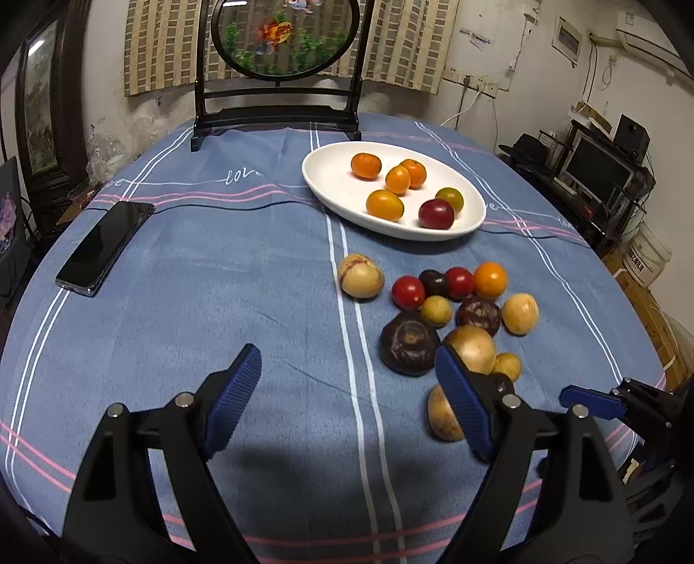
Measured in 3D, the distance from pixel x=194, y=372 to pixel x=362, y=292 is 0.141 meters.
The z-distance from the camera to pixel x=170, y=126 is 0.917 meters.
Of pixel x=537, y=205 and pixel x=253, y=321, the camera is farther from pixel x=537, y=205.
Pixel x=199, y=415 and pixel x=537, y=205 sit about 0.601 meters from each other.
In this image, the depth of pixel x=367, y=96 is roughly 1.024 meters.
